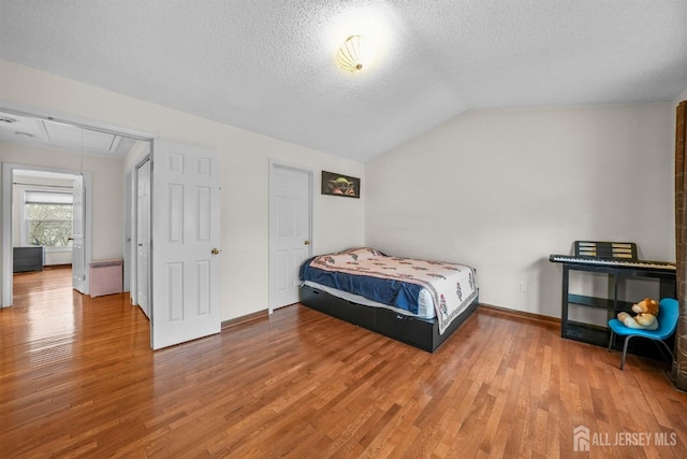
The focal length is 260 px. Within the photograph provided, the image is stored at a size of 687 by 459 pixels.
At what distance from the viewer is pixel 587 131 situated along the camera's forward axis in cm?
308

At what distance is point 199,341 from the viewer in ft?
9.01

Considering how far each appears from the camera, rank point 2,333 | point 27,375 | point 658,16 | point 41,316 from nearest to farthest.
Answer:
point 658,16, point 27,375, point 2,333, point 41,316

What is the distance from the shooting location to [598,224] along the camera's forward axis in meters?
3.05

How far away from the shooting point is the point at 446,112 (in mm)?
3781

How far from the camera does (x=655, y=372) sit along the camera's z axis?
2217 millimetres

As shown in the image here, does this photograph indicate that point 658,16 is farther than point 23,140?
No

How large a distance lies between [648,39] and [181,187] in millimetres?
4064

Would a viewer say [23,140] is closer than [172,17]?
No

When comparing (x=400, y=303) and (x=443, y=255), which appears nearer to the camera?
(x=400, y=303)

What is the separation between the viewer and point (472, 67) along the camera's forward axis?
8.60ft

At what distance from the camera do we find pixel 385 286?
112 inches

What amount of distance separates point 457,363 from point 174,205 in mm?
3088

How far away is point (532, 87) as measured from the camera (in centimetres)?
286

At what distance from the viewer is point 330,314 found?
11.4 feet

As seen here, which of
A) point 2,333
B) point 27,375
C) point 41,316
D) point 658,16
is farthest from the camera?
point 41,316

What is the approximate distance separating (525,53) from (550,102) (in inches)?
48.9

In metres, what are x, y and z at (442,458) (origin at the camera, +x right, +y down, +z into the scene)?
(0.52, 1.21, 1.39)

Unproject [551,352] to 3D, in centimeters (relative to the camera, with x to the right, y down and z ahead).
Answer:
(203, 120, 257)

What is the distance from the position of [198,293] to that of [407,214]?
3.29 metres

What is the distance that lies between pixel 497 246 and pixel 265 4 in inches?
146

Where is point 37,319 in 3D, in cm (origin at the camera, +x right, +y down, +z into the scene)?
(-376, 110, 322)

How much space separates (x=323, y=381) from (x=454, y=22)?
9.77 feet
